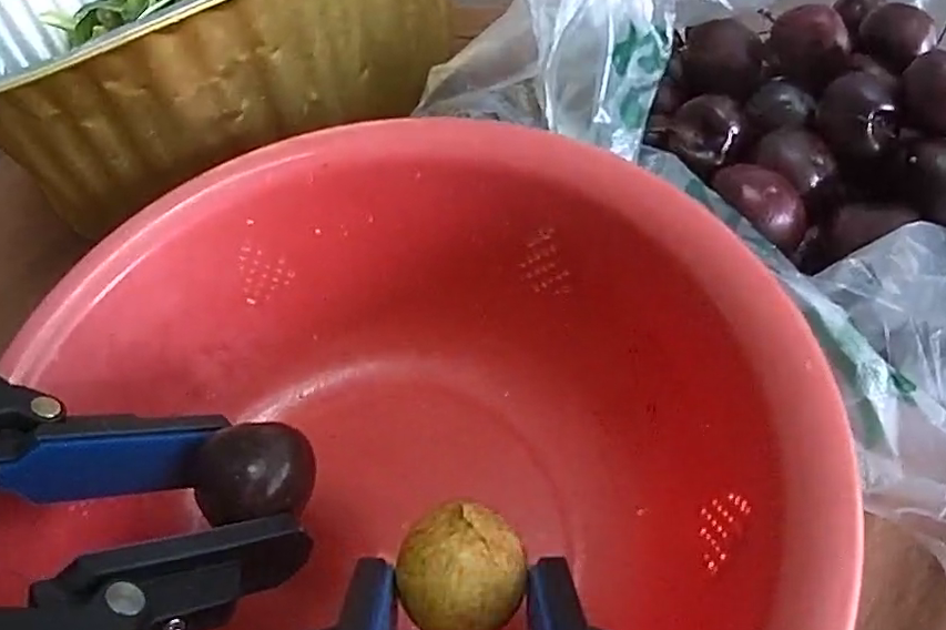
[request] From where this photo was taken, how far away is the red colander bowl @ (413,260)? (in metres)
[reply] 0.181
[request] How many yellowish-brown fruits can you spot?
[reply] There is one yellowish-brown fruit.
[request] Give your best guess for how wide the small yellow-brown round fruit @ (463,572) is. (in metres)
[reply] 0.024
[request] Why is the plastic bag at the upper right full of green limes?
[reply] The bag doesn't hold green limes; it holds dark purple-red round fruits.
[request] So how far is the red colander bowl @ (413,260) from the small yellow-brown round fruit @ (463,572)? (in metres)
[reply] 0.096
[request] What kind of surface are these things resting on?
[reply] They appear to be resting on a brown surface, parts of which show around the edges.
